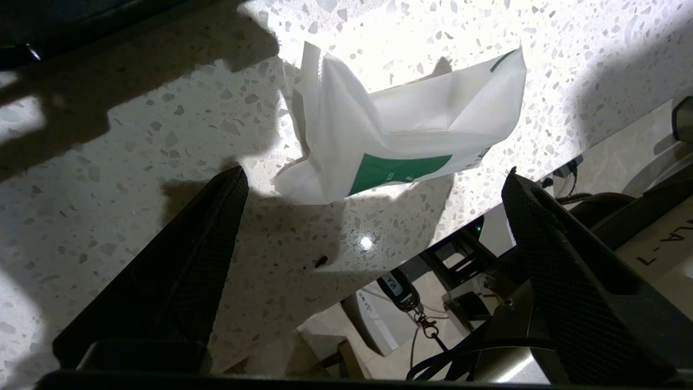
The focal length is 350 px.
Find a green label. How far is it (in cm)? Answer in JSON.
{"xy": [381, 171], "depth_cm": 10.7}
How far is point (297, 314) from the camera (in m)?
0.16
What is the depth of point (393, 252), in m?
0.16
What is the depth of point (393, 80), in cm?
13.7
